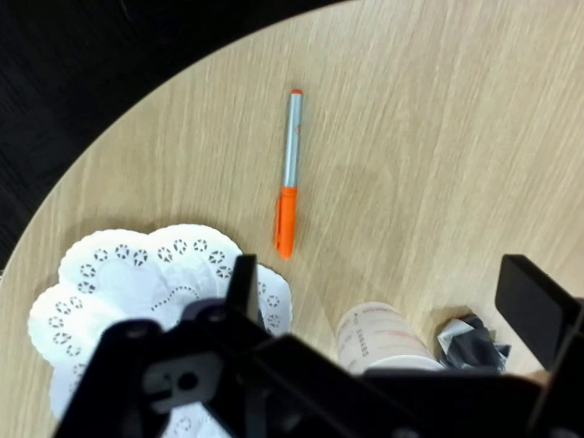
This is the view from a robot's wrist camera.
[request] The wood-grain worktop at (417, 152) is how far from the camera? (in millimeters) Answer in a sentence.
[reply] The estimated depth of the wood-grain worktop at (417, 152) from the camera is 378 millimeters.
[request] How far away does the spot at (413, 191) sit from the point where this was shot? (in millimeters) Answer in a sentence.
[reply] The spot at (413, 191) appears at a camera distance of 388 millimeters.
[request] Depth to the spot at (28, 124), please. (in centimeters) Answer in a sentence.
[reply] The range from the camera to the spot at (28, 124) is 106.2 centimeters.
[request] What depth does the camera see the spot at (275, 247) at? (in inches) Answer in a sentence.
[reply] Along the camera's viewing axis, the spot at (275, 247) is 15.7 inches out.
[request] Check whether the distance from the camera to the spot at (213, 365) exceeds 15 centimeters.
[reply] No
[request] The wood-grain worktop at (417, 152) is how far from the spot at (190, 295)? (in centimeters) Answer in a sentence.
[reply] The spot at (190, 295) and the wood-grain worktop at (417, 152) are 23.5 centimeters apart.
